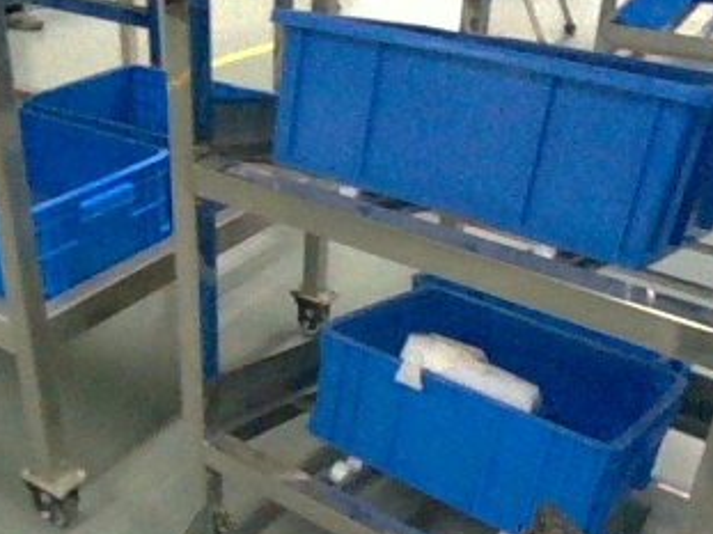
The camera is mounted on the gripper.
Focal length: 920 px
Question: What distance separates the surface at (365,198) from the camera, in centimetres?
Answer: Somewhere near 106.2 cm.

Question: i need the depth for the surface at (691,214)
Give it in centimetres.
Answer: Looks like 95.1 cm.

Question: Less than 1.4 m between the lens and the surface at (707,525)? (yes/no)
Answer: Yes

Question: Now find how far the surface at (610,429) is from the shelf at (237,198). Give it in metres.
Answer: Approximately 0.651 m.

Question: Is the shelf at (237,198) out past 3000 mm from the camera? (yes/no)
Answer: No

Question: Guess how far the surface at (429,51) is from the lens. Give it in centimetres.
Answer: Depth: 95.9 cm.

